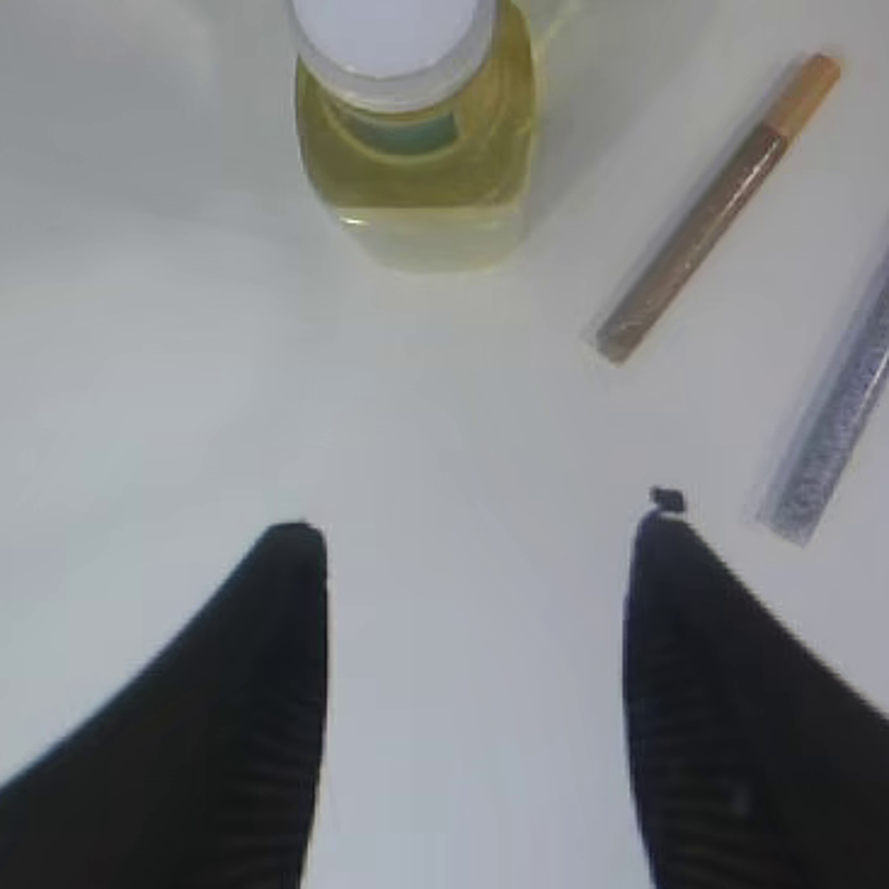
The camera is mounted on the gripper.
Projected onto the approach axis, the distance from the fingertips to the bottle located at [417, 100] comes to 13 centimeters.
The left-right offset of the bottle located at [417, 100] with respect to the end effector is 1 centimeter to the left.
The forward offset of the gold glitter glue pen located at [761, 148] from the gripper's fingertips along the gripper's axis is 31 centimeters.
To bring the tool in line with the gold glitter glue pen located at [761, 148], nudge it right.
For the arm to point straight at the bottle located at [417, 100], its up/down shift in the gripper's own frame is 2 centimeters up.
